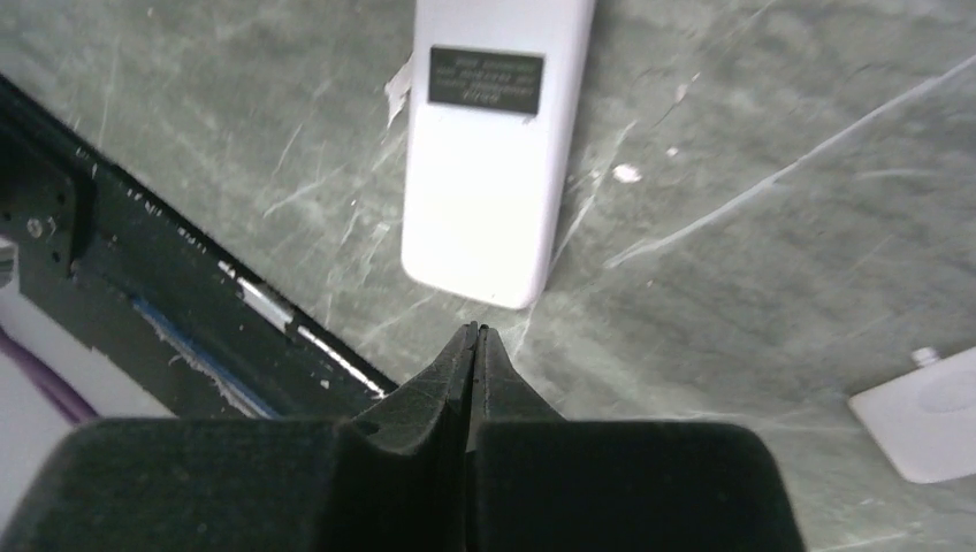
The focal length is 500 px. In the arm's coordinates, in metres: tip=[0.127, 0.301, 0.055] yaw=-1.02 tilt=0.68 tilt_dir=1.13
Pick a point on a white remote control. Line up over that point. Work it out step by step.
White remote control: at (500, 48)
Going straight down, the gripper lands at: (512, 305)
Gap right in the image ≈ -0.004 m
Gap up in the image ≈ 0.081 m
Image right, in the arm's axes = (cos(yaw), sin(yaw)) = (cos(-1.02), sin(-1.02)) = (0.523, -0.852)
Image up, in the arm's axes = (-sin(yaw), cos(yaw)) = (0.852, 0.523)
Move = gap right * image right + gap up * image up = -0.004 * (0.523, -0.852) + 0.081 * (0.852, 0.523) = (0.067, 0.046) m
Target = tip + move = (0.127, 0.301) + (0.067, 0.046) = (0.194, 0.347) m
Distance to move = sqrt(0.067^2 + 0.046^2) = 0.081 m
Already lined up (within 0.02 m)? 0.081 >= 0.02, so no
